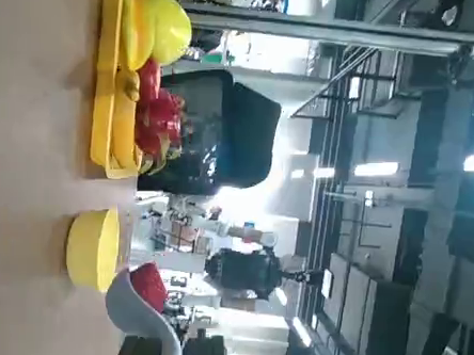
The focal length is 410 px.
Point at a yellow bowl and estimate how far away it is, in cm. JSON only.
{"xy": [94, 231], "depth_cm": 52.6}
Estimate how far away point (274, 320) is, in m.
6.927
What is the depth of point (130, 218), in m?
0.940
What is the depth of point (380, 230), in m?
6.263
